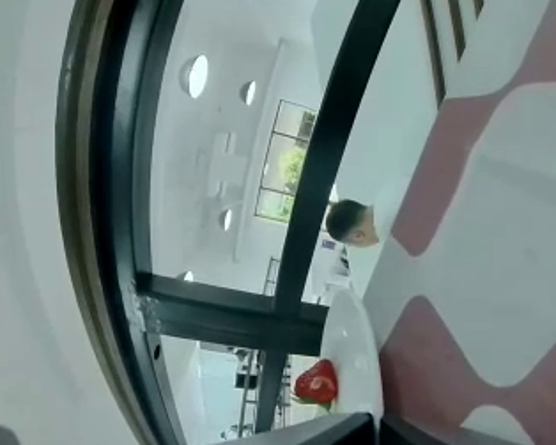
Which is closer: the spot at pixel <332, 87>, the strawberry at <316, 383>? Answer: The strawberry at <316, 383>.
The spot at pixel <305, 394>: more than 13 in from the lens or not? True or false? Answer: False.
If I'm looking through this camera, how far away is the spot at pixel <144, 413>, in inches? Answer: 15.1 in.
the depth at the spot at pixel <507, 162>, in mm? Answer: 73 mm.
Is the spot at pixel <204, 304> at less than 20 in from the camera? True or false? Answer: True.
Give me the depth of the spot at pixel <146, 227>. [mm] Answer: 303 mm.
